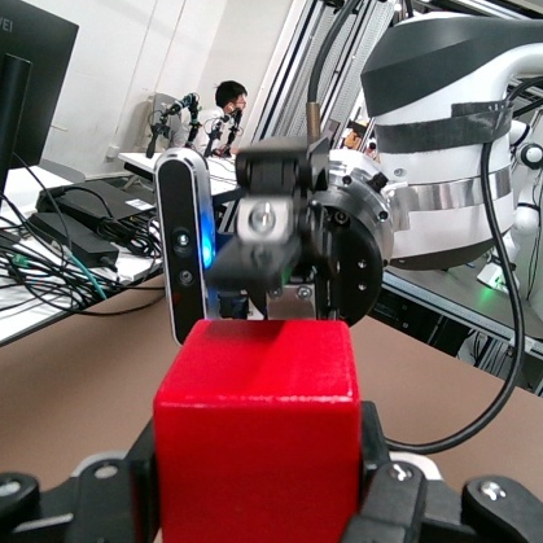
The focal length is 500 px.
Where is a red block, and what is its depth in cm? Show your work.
Pixel: (258, 401)
Opposite edges: (156, 431), (359, 431)
Size in pixels = 359 - 156 = 203 px
Real size ≈ 4.6 cm
Depth = focal length · real size / size in pixels = 500 · 4.6 / 203 = 11.3 cm
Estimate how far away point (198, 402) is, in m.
0.113
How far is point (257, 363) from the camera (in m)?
0.129
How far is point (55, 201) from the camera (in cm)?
112.0
